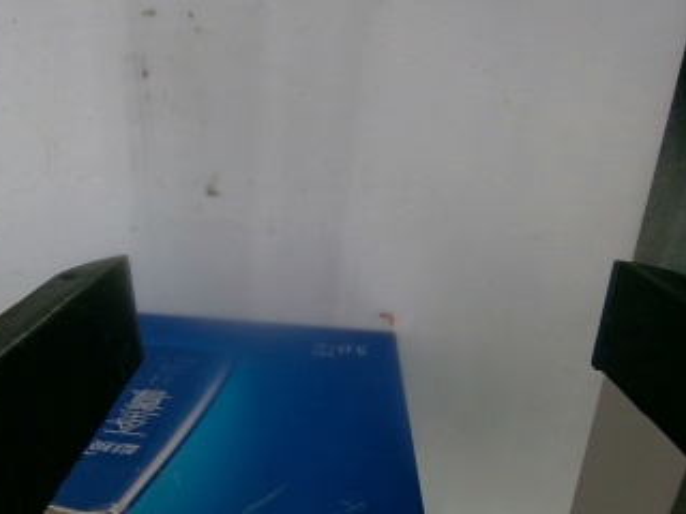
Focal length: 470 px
camera range to the point at (552,213) - 28.2 cm
the point at (444,161) vs the point at (196,448) nearer camera - the point at (196,448)
depth to the point at (586,482) - 37.4 cm
the point at (123,131)-the point at (607,444) closer to camera - the point at (123,131)
the point at (322,121) camera distance - 26.7 cm
